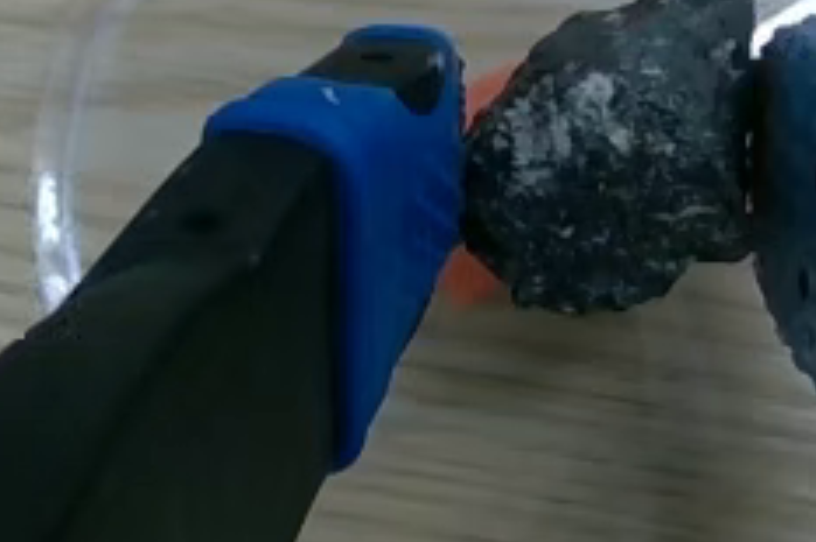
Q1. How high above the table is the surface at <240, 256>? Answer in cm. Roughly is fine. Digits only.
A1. 4

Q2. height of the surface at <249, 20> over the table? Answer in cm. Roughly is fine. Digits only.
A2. 0

